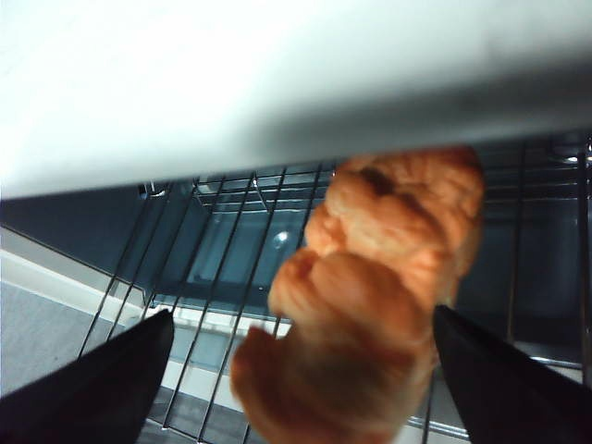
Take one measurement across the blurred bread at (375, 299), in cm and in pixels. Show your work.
Real span ≈ 4.8 cm
Opposite edges: (291, 255), (432, 329)
Span in the image = √((432 - 291)² + (329 - 255)²) = 159 px
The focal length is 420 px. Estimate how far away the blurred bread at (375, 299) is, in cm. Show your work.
Depth = focal length · real span / span in the image = 420 · 4.8 / 159 = 12.7 cm
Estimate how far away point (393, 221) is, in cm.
12.3
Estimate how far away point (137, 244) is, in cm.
29.8
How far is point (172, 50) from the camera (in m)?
0.064
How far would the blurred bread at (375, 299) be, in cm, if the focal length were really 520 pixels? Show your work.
Depth = focal length · real span / span in the image = 520 · 4.8 / 159 = 15.7 cm
